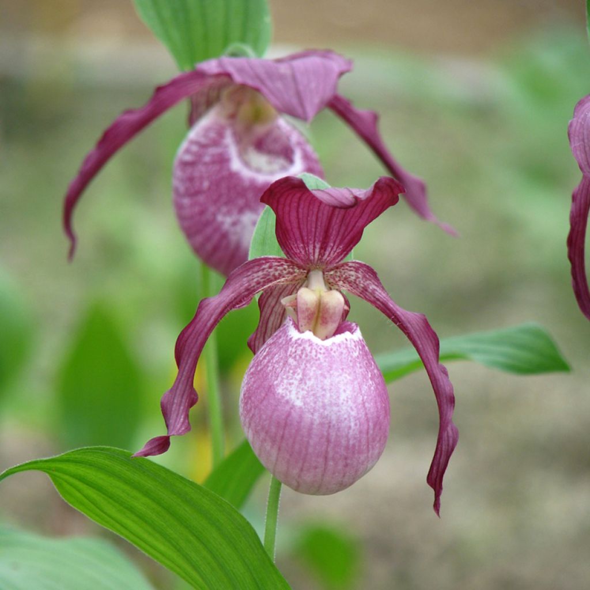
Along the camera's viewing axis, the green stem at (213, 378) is 41.7 cm out.
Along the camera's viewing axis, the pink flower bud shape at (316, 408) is 30.9 cm out.
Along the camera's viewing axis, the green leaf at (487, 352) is 39.4 cm out.
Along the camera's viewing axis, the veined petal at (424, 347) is 32.3 cm out.
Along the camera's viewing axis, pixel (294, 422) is 30.9 cm out.
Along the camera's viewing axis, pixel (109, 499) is 33.0 cm out.
